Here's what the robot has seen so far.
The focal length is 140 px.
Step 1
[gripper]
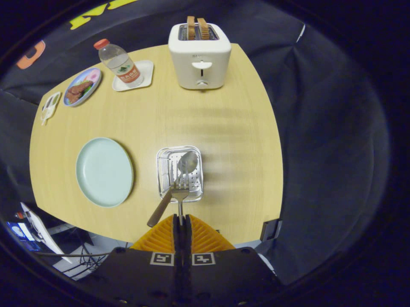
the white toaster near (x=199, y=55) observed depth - 18.7 cm
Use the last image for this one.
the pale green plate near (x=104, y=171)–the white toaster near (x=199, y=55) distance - 38.3 cm
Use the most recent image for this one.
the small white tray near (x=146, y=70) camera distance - 32.8 cm
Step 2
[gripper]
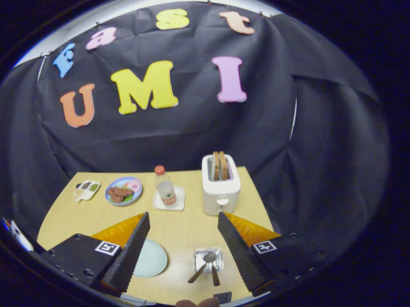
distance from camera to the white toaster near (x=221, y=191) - 39.1 cm
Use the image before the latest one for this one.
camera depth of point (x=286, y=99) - 50.7 cm
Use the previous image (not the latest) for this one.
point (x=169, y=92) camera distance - 33.2 cm
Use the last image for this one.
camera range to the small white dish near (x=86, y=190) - 50.8 cm
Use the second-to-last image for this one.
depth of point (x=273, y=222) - 29.0 cm
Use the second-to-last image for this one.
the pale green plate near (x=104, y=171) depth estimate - 29.0 cm
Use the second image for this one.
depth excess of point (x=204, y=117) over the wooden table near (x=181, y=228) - 27.3 cm
